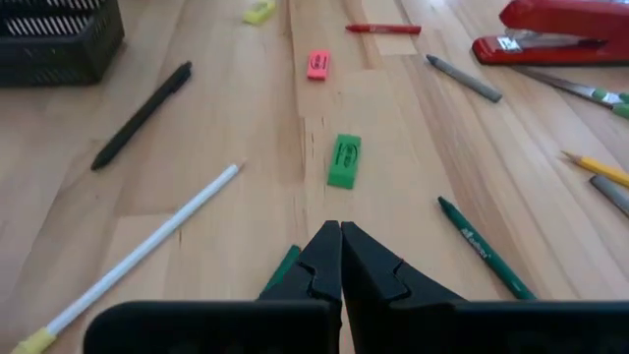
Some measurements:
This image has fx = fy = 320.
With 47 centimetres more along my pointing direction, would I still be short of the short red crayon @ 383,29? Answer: No.
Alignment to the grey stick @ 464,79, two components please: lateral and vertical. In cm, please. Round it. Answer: Translate 14 centimetres right and 4 centimetres up.
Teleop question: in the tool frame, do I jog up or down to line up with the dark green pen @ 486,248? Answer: In the gripper's own frame, the vertical direction toward the dark green pen @ 486,248 is down.
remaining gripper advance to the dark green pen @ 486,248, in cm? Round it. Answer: 8 centimetres forward.
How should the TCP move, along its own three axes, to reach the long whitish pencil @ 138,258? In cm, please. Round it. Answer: The TCP reaches the long whitish pencil @ 138,258 after a tool-frame translation of 12 centimetres left, 6 centimetres down and 8 centimetres forward.
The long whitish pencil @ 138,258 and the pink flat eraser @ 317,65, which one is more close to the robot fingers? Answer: Go with the long whitish pencil.
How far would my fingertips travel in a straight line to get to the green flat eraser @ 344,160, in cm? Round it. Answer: 14 centimetres from the fingertips.
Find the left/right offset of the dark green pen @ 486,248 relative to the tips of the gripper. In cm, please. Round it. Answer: About 10 centimetres right, I think.
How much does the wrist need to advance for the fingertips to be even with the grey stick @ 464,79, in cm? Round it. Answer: About 23 centimetres along the axis.
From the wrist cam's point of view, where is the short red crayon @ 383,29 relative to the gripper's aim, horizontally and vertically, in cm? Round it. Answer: 7 centimetres right and 9 centimetres up, then it's aligned.
